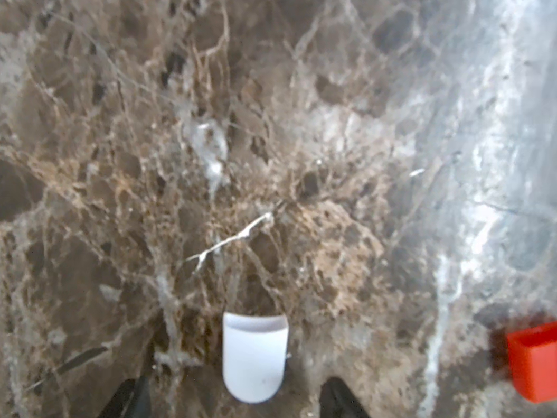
How broad is the small white cap at pixel (255, 355), in centimeters?
In reality, the small white cap at pixel (255, 355) is 1.7 cm wide.
How far off is the red cap at pixel (547, 361) from whoever took this picture, in centimeters?
From the viewpoint of this photo, the red cap at pixel (547, 361) is 9.5 cm away.
Any idea how far the marble tabletop at pixel (114, 98) is from the small white cap at pixel (255, 355), in centimeters?
The vector from the marble tabletop at pixel (114, 98) to the small white cap at pixel (255, 355) has a length of 7.4 cm.
Please tell me the depth of the small white cap at pixel (255, 355) as seen from the camera. Answer in centimeters.
The camera's distance to the small white cap at pixel (255, 355) comes out to 9.6 cm.
Tell me the distance from the viewpoint to the marble tabletop at pixel (114, 98). Answer in centimeters.
In this image, the depth of the marble tabletop at pixel (114, 98) is roughly 9.2 cm.
